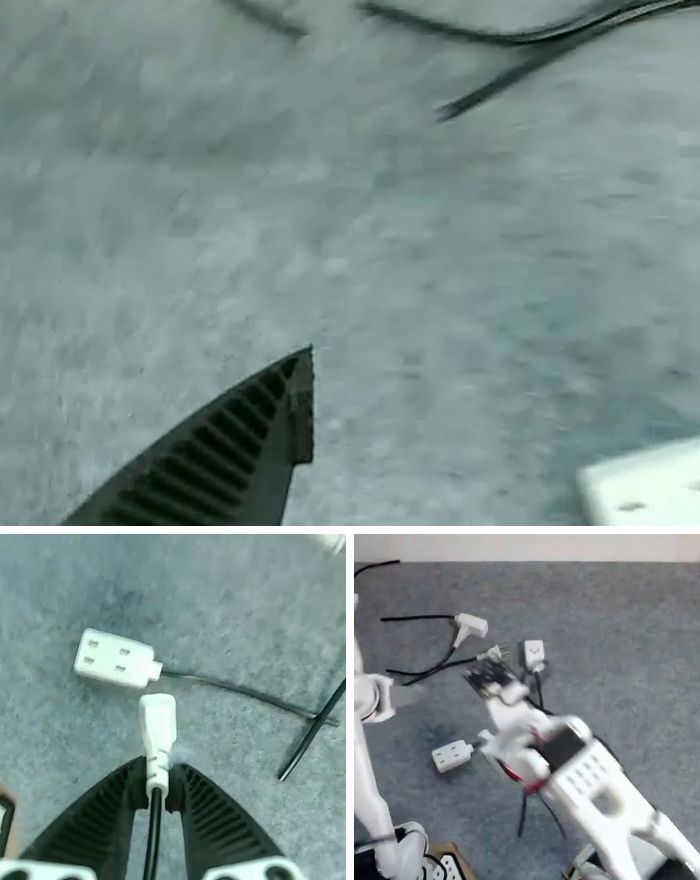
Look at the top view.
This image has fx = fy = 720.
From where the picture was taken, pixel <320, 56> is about 24.3 cm away.
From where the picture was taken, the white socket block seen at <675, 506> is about 20.6 cm away.
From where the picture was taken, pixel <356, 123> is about 24.0 cm away.
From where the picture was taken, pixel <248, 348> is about 24.0 cm away.
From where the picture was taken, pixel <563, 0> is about 23.5 cm away.
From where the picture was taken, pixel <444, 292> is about 23.3 cm away.
